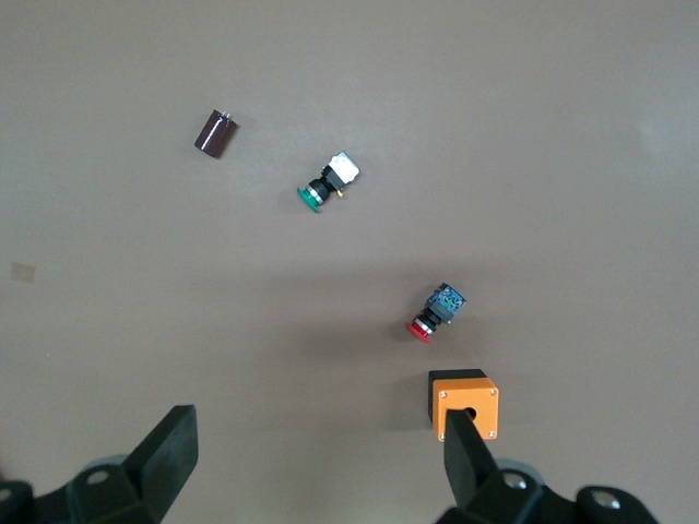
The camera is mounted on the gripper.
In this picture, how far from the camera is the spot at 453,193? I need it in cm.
55.6 cm

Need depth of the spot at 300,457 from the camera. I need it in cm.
61.0 cm

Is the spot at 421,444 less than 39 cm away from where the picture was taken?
no

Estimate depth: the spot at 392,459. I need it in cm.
61.4 cm

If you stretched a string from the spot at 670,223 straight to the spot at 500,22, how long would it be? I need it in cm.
35.2 cm

